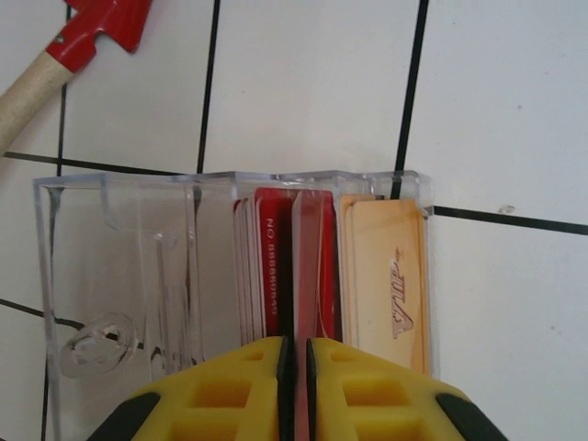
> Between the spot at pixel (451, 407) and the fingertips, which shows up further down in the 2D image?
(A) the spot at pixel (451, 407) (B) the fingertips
A
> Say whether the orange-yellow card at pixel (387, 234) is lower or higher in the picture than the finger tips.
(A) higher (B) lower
A
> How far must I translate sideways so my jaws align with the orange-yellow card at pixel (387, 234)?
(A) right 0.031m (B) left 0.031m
A
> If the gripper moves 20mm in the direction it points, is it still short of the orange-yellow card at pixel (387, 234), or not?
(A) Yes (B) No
A
